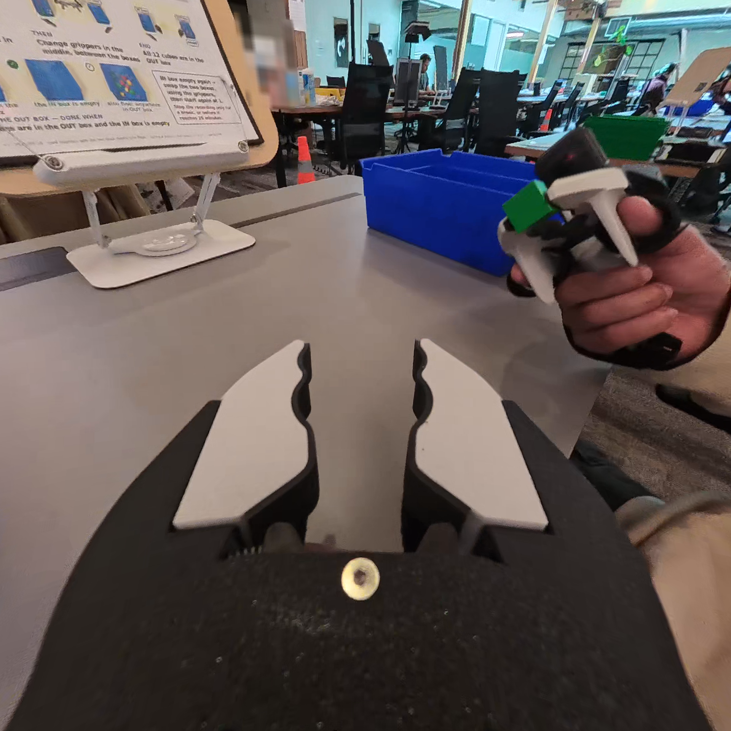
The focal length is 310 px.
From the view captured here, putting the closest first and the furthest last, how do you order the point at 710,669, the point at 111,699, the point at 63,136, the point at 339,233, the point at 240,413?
the point at 111,699 < the point at 240,413 < the point at 710,669 < the point at 63,136 < the point at 339,233

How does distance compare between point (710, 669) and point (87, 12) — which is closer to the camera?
point (710, 669)

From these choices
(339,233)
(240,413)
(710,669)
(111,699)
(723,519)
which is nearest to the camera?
(111,699)

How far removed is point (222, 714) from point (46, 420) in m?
0.297

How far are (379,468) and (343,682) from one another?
0.171m

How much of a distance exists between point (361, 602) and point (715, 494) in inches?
17.76

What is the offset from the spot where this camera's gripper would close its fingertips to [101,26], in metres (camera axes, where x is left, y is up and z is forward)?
(0.261, 0.328, 0.162)

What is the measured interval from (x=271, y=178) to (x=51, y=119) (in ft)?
14.026

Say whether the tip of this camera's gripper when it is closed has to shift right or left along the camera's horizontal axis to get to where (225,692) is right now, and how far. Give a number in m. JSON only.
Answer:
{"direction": "left", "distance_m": 0.016}

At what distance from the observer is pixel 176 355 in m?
0.288

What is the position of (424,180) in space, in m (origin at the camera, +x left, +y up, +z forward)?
(-0.080, 0.251, 0.416)

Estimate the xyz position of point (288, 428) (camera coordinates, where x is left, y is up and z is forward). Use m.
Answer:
(0.021, -0.017, 0.082)

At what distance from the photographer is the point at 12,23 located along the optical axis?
0.879 feet

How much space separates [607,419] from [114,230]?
5.093 feet

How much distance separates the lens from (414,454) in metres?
0.075

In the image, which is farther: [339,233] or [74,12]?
[339,233]

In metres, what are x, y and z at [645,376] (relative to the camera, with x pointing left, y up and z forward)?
(-1.226, -0.047, 1.341)

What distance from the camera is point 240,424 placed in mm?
83

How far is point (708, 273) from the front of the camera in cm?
20.7

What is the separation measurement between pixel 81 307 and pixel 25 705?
16.80 inches

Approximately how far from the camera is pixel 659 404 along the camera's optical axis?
1.220m

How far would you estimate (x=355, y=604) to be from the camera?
0.151 feet

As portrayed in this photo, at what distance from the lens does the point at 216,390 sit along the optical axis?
25.6 centimetres

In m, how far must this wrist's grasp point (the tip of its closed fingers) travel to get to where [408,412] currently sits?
0.116

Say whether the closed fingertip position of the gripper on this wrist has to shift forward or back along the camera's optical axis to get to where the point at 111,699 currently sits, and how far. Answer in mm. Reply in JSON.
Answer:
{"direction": "back", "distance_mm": 105}

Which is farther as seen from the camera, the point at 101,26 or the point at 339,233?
the point at 339,233

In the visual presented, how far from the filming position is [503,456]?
74mm
